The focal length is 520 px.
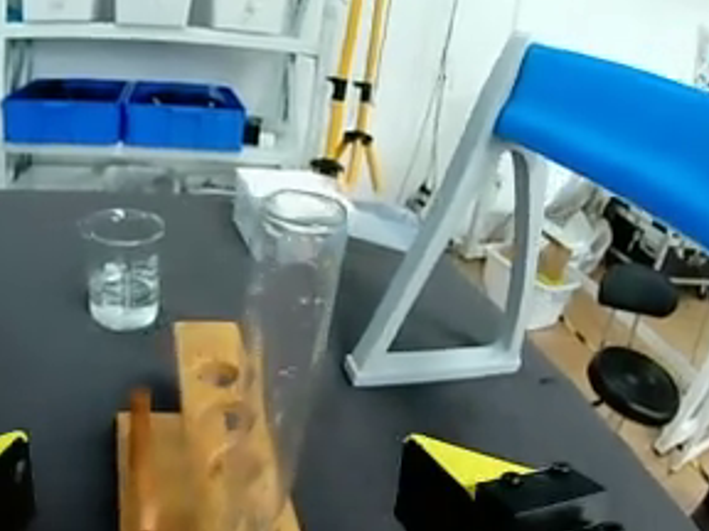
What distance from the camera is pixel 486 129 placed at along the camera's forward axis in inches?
13.02

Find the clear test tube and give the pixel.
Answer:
[284,335]

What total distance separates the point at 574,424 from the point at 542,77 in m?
0.276

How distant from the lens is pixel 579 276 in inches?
90.76

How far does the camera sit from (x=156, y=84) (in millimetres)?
1999

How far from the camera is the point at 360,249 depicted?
24.51 inches

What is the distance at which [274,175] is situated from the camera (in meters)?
0.607

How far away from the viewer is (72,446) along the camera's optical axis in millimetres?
268

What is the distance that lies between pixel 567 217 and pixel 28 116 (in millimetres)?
2808

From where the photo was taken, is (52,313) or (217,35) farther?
(217,35)

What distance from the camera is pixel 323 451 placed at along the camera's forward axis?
324 millimetres

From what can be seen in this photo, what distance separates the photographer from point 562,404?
1.395 ft

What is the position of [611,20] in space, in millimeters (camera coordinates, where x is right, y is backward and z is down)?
(1772, -2816, -1517)

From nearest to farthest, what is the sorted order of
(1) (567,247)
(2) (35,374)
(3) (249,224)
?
1. (2) (35,374)
2. (3) (249,224)
3. (1) (567,247)

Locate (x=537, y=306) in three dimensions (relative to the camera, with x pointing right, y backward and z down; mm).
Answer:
(794, -2126, 169)

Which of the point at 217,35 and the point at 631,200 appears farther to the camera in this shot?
the point at 217,35

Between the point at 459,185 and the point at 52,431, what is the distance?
0.310 metres

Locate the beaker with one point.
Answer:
[124,269]

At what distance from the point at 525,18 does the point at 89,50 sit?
2.273 m
